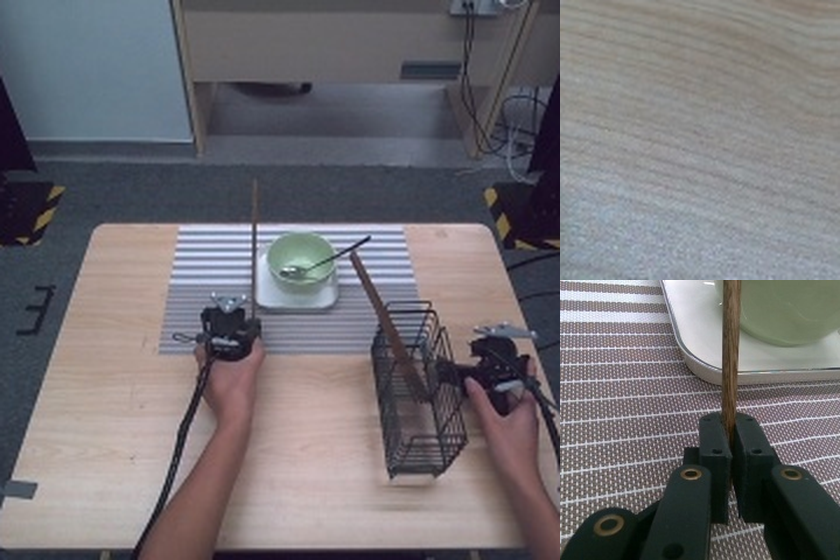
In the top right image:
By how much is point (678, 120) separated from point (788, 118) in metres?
0.023

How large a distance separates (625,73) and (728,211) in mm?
38

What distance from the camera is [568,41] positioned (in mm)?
117

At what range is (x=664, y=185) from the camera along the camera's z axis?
103 mm

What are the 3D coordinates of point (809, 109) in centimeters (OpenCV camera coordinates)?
(2.3, -0.7, 11.0)

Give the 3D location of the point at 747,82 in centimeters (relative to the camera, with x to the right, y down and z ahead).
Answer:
(1.0, -1.3, 11.3)

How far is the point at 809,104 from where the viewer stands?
0.110 metres

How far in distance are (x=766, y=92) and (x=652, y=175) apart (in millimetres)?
31

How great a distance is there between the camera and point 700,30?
118 mm

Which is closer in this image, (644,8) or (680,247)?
(680,247)

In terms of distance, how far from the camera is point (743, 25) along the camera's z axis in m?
0.119

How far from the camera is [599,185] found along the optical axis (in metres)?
0.103

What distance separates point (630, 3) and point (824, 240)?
0.226ft

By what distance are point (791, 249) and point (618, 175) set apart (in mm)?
36

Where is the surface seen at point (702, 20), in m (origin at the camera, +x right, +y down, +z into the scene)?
(0.001, -0.028, 0.119)

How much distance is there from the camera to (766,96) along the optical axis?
0.111 meters

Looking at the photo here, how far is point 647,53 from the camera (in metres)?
0.116

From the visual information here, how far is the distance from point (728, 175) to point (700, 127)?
0.012 metres

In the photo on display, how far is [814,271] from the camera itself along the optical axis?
9.6 centimetres
